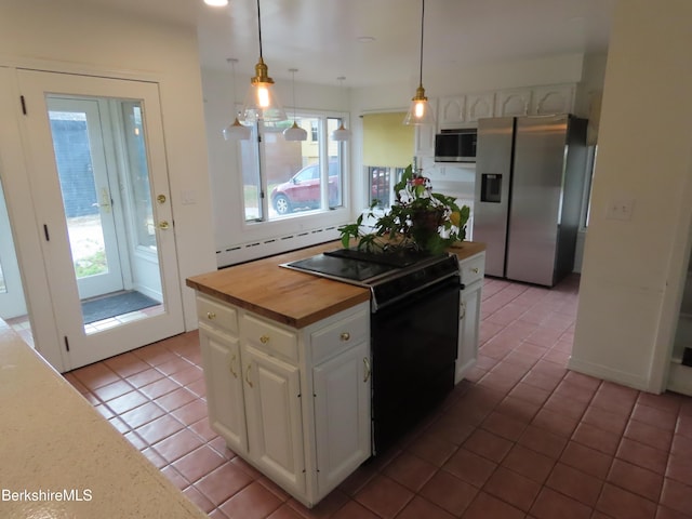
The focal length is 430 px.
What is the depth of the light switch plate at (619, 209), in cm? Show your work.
Endpoints: (607, 209), (633, 209)
Real span ≈ 16.1 cm
Span in pixels = 633 − 607 = 26 px
Distance = focal length × real span ÷ span in pixels = 430 × 16.1 ÷ 26 = 266.3 cm
